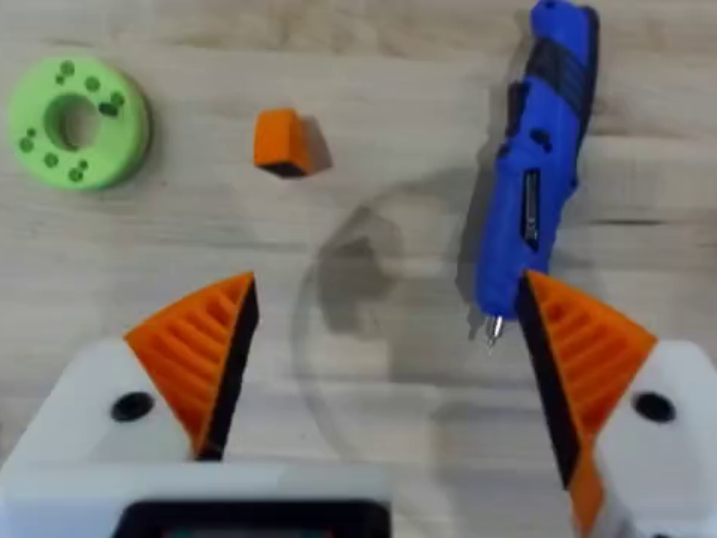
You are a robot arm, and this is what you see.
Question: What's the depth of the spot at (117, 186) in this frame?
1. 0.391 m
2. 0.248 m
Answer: 1.

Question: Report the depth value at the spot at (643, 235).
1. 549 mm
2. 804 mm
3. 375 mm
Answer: 3.

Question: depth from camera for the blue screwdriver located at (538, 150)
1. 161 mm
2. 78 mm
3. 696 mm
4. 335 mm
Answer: 4.

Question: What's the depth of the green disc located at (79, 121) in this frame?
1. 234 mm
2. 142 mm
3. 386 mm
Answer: 3.

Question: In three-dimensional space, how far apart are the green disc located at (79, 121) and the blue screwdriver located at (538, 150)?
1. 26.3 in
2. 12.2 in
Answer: 2.

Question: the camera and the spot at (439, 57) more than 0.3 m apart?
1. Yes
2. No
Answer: 1.

